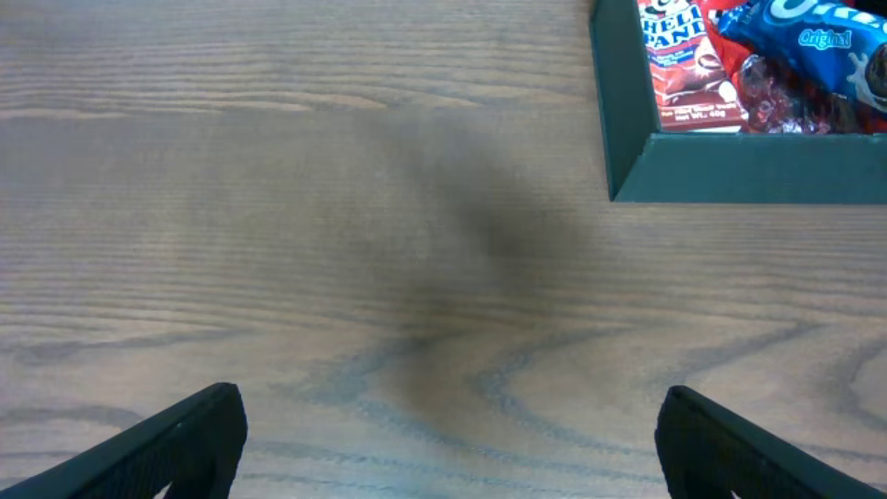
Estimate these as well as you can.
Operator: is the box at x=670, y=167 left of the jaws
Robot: No.
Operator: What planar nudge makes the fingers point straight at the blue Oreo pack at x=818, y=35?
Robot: 229 mm right; 70 mm up.
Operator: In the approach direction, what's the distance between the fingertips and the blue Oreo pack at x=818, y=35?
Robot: Roughly 234 mm.
